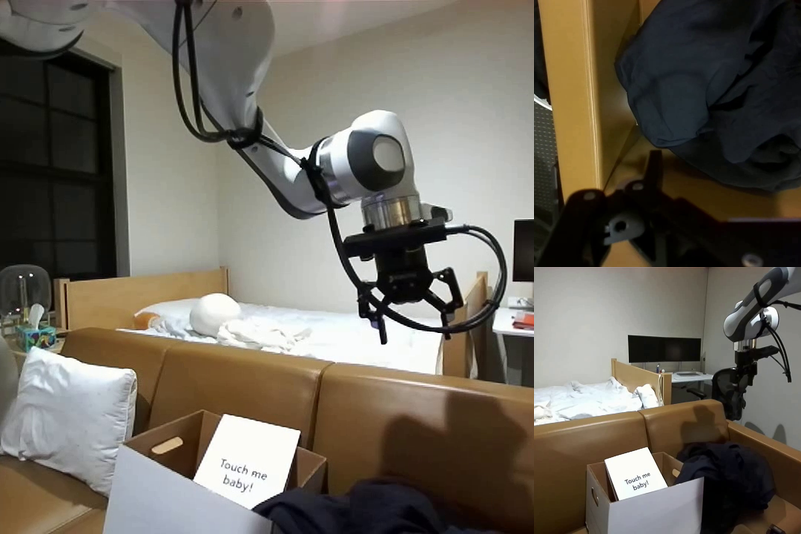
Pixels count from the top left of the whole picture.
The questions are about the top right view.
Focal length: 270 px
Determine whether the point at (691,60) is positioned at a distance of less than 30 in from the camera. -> Yes.
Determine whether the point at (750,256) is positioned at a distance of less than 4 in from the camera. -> Yes.
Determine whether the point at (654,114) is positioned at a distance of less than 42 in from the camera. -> Yes.
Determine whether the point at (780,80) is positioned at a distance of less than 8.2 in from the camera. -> No.
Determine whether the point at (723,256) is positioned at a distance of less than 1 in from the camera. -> No.
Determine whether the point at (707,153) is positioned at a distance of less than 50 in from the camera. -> Yes.
